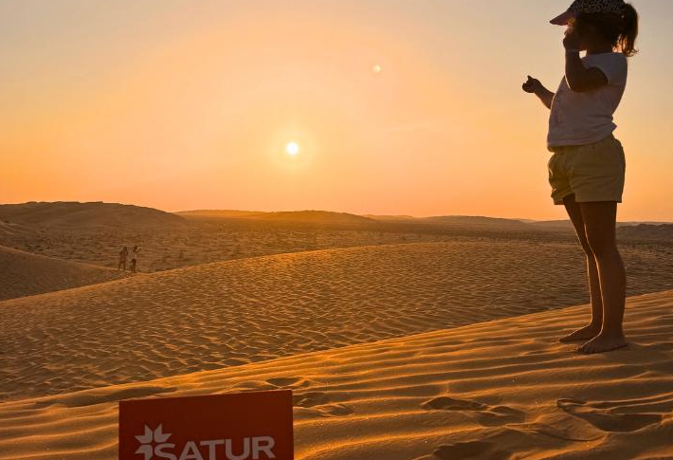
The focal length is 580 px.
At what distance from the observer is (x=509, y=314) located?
9.24 m

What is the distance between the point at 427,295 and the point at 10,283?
45.1ft

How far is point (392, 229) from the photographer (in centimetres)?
6549

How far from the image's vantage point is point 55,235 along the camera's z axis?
4413cm

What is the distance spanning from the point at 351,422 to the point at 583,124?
2212 millimetres

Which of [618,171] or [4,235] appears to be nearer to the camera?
[618,171]

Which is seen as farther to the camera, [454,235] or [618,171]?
[454,235]

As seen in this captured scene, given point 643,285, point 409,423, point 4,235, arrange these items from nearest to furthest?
point 409,423 → point 643,285 → point 4,235

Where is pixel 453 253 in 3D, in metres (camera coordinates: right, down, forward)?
(3.26, 0.66, 16.15)

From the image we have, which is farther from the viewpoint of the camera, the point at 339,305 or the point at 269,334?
the point at 339,305

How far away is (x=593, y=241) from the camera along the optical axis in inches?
136

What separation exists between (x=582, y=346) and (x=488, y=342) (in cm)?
83

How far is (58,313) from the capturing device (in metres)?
10.2

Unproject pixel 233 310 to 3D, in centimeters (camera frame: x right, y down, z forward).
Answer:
(-173, 136, 979)

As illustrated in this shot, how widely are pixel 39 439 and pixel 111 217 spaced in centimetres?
6989

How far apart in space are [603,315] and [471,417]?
5.04 ft

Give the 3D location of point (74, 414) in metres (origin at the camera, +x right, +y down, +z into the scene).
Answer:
(-1.43, 1.01, 3.17)

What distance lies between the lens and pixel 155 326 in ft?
28.9

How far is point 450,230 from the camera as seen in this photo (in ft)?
213

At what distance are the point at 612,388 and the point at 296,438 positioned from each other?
1.54 metres

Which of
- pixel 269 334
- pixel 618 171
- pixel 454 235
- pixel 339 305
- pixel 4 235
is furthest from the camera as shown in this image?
pixel 454 235

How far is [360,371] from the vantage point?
372 centimetres

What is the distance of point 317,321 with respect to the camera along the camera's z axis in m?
8.99
